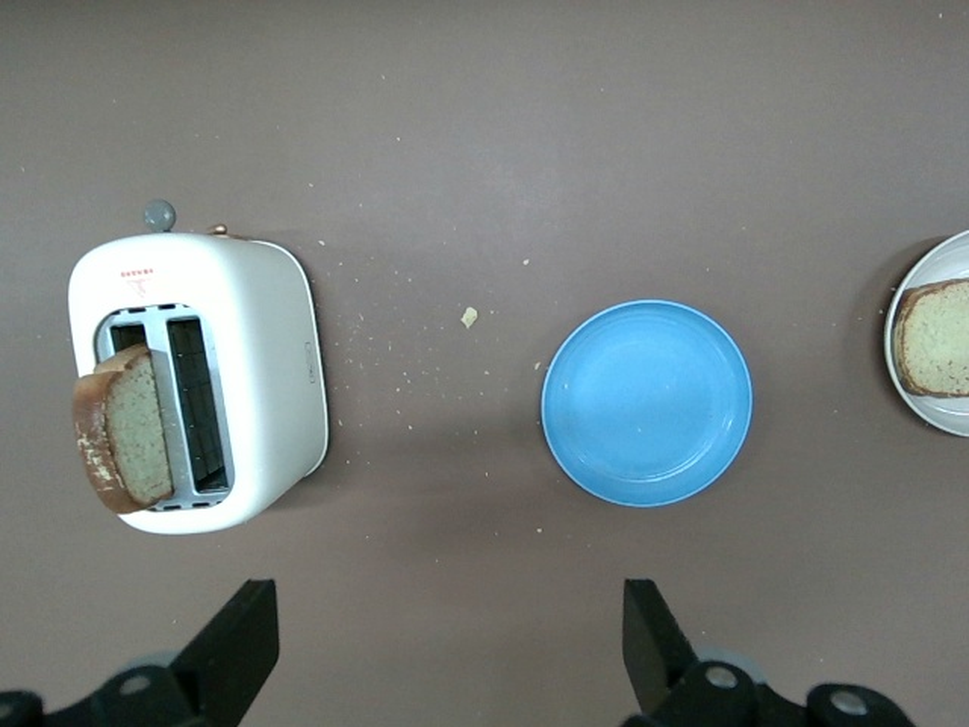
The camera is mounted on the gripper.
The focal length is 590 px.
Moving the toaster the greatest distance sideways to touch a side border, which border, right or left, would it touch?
right

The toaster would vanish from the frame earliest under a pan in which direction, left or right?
right

